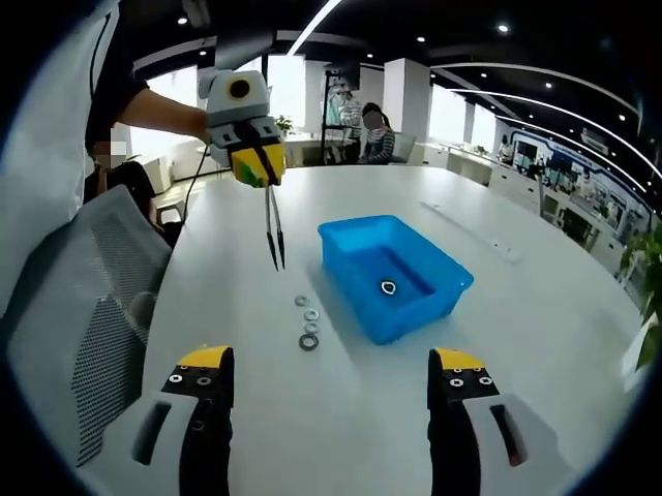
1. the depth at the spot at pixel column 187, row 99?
99.7 in
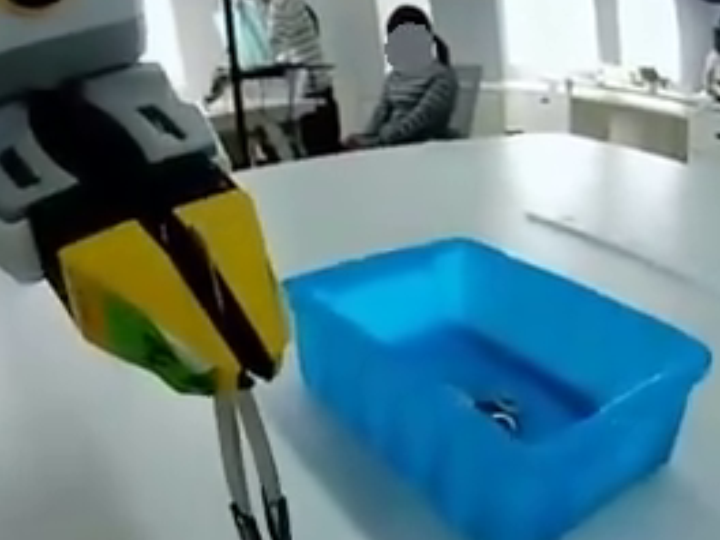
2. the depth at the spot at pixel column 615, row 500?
7.9 in
